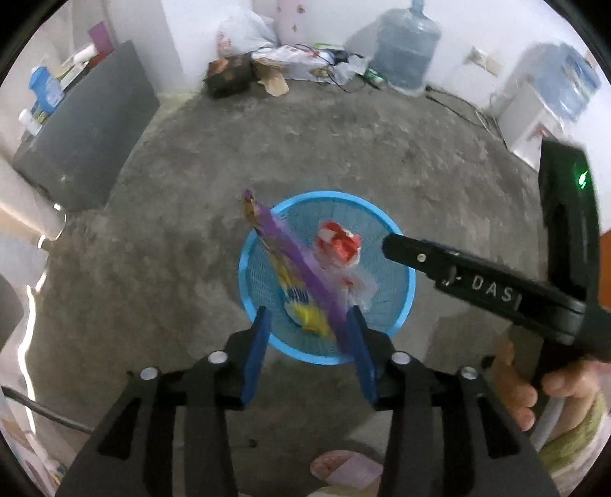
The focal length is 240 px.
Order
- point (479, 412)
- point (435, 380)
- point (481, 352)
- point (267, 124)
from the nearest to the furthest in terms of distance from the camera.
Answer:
point (479, 412) → point (435, 380) → point (481, 352) → point (267, 124)

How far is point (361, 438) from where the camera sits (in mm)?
427

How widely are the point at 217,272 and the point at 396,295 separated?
39.7 centimetres

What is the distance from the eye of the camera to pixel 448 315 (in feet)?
1.69

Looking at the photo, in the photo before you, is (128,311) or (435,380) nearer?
(435,380)

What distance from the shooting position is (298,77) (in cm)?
75.3

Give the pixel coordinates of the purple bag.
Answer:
(297, 265)

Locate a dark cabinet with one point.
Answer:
(88, 138)

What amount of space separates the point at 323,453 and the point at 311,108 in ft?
3.38

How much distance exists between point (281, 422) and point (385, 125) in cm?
93.5

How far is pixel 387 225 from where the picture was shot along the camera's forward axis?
1.146 feet

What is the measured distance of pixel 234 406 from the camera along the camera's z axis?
2.65 inches

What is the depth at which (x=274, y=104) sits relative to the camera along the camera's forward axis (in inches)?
28.23

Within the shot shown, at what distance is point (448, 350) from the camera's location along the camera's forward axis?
488 millimetres

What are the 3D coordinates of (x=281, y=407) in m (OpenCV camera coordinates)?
(-0.053, 0.330, 0.448)

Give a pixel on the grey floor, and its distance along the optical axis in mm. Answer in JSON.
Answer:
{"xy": [344, 145], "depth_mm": 657}

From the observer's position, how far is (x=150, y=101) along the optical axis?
2.156 ft

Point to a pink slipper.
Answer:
[344,470]

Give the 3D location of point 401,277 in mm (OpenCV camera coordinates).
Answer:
(150, 29, 344)

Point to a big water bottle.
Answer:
(405, 50)

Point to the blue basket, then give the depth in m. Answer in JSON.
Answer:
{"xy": [380, 267], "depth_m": 0.402}

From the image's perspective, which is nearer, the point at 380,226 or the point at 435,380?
the point at 435,380

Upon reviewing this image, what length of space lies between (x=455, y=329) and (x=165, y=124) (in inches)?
47.24
